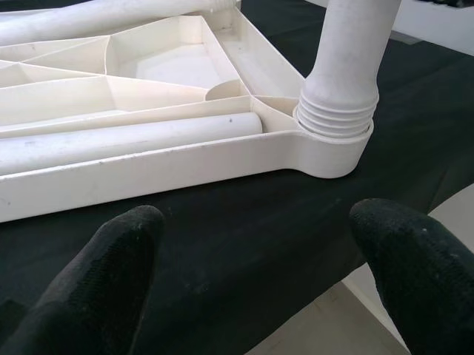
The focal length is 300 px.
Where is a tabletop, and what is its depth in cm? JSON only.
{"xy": [185, 155], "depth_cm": 17.3}
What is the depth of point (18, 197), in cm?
16.2
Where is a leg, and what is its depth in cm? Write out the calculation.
Pixel: (341, 95)
Edge pixels: (317, 55), (377, 72)
Span in pixels = sqrt((377 - 317)^2 + (72 - 55)^2) = 62 px
Actual span ≈ 3.5 cm
Distance from the camera = focal length * actual span / span in pixels = 300 * 3.5 / 62 = 16.9 cm
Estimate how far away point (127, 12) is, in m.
0.321
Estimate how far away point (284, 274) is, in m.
0.180
